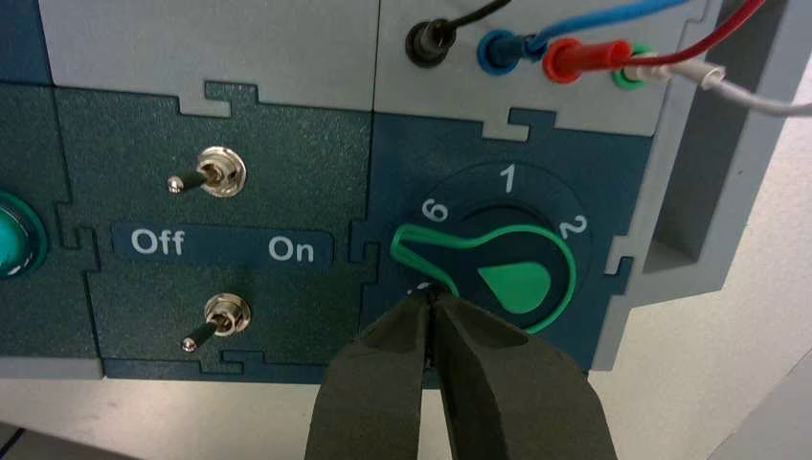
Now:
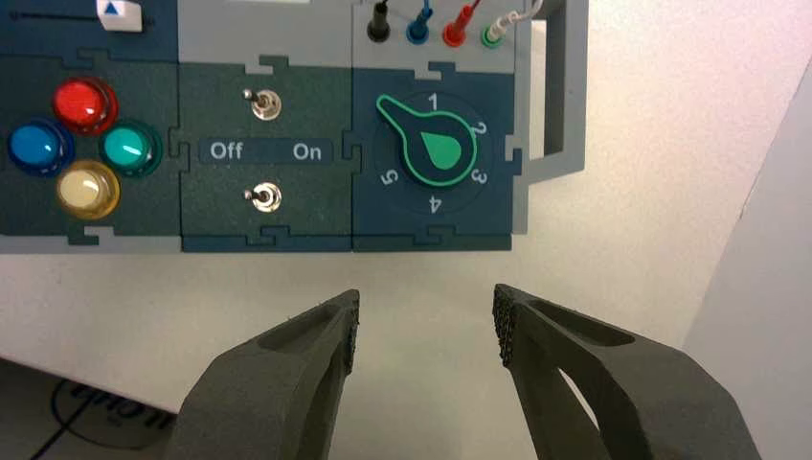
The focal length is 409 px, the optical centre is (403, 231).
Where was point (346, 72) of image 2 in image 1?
[361, 118]
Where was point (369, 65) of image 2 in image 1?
[403, 109]
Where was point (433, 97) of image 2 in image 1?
[508, 171]
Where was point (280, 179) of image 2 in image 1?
[248, 288]
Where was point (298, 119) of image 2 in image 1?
[275, 196]
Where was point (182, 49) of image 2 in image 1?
[56, 62]
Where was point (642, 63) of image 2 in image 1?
out of view
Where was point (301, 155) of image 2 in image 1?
[281, 255]
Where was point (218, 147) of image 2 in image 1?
[144, 236]
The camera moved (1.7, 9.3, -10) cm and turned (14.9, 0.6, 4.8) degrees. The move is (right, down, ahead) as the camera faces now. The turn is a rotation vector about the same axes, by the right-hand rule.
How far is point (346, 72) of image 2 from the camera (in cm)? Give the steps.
In image 1: (361, 118)
Lens distortion: small
Corrected for the turn = (361, 118) rotated by (-14.9, -0.6, -4.8) degrees = (354, 231)
Disparity in y = 231 - 72 = 159 px
Pixels from centre = 231 - 231 = 0 px
Depth = (focal length × move down - pixels from centre × move ahead) / disparity = (409 × 9.3 - 0 × (-10)) / 159 = (3803.7 - 0) / 159 = 3803.7 / 159 = 23.9 cm
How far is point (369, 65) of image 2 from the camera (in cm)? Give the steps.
In image 1: (403, 109)
Lens distortion: small
Corrected for the turn = (403, 109) rotated by (-14.9, -0.6, -4.8) degrees = (393, 219)
Disparity in y = 219 - 65 = 154 px
Pixels from centre = 219 - 231 = -12 px
Depth = (focal length × move down - pixels from centre × move ahead) / disparity = (409 × 9.3 - (-12) × (-10)) / 154 = (3803.7 - 120) / 154 = 3683.7 / 154 = 23.9 cm
